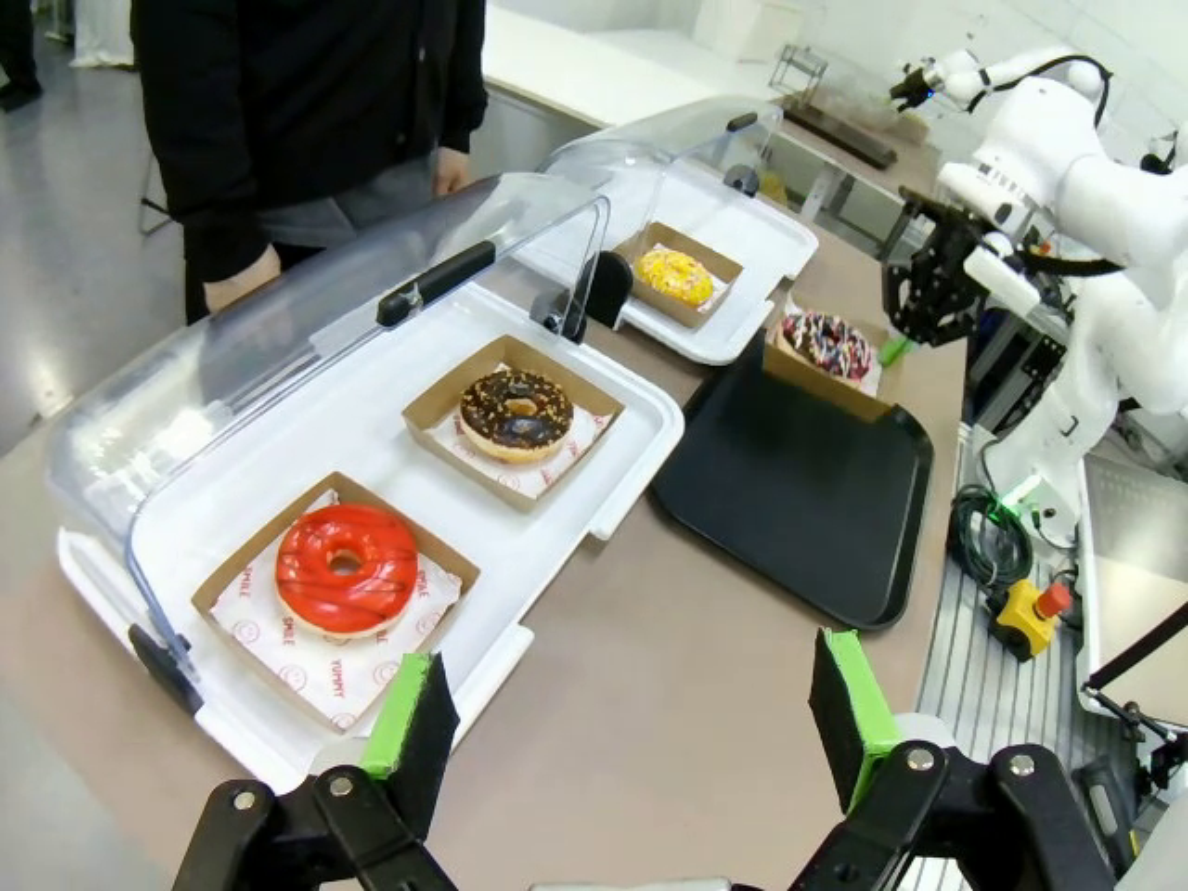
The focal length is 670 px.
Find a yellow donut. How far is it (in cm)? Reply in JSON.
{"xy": [671, 270], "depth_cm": 75.3}
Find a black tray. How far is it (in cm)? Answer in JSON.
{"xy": [806, 490], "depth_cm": 62.4}
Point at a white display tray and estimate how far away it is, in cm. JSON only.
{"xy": [340, 422], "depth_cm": 52.2}
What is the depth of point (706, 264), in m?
0.843
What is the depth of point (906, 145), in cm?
185.9
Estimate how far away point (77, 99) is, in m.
2.423
